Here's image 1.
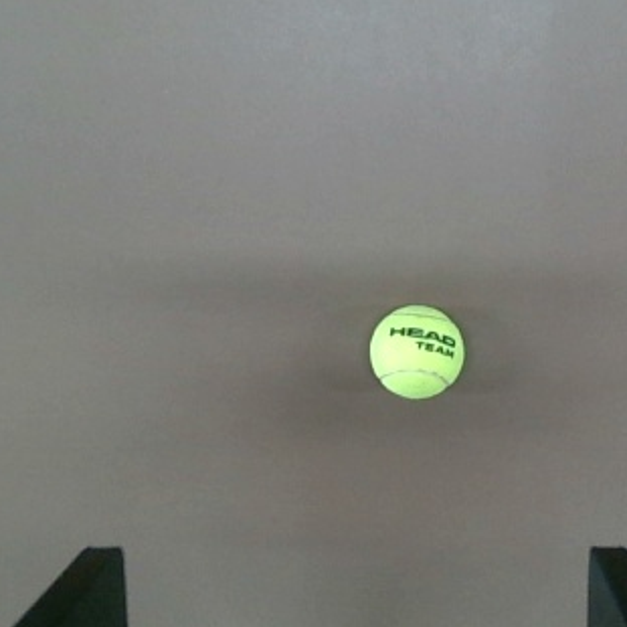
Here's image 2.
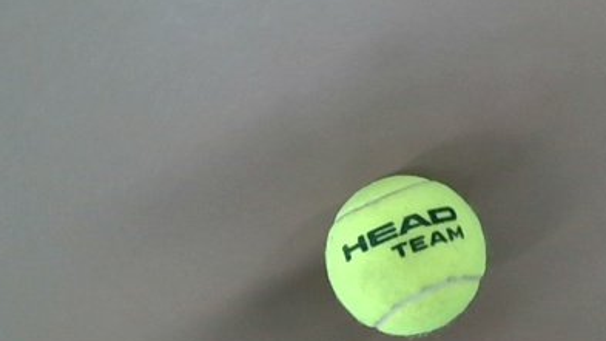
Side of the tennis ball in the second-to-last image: right.
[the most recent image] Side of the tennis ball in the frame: right.
